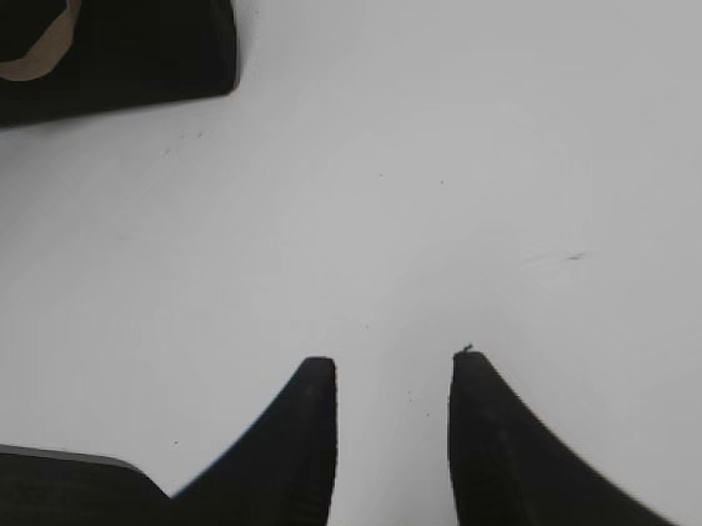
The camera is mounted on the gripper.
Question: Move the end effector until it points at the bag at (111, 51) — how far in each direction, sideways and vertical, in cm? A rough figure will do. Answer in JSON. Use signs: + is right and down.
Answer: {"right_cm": -19, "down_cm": -4}

